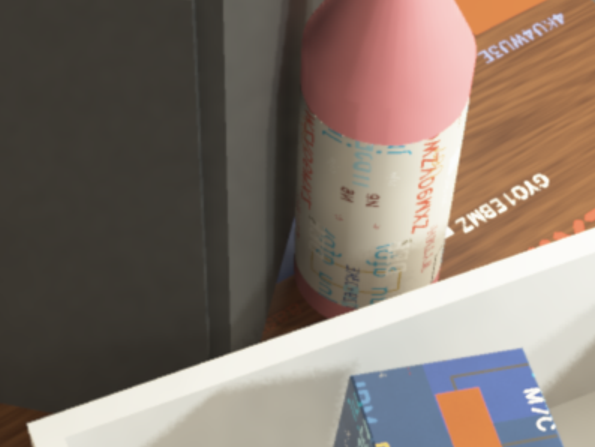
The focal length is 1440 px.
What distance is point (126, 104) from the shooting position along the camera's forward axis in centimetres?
46.9

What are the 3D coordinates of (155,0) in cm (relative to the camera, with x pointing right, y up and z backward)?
(-4.2, 6.6, -43.0)

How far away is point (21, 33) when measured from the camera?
1.489ft

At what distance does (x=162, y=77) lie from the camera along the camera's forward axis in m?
0.456

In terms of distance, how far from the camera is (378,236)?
61.7cm

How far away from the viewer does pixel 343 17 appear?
21.65 inches

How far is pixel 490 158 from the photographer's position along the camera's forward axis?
74.0 cm

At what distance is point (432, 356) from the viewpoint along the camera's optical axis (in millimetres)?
560

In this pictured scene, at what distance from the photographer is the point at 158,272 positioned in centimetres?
53.9

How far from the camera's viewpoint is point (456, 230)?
2.328ft
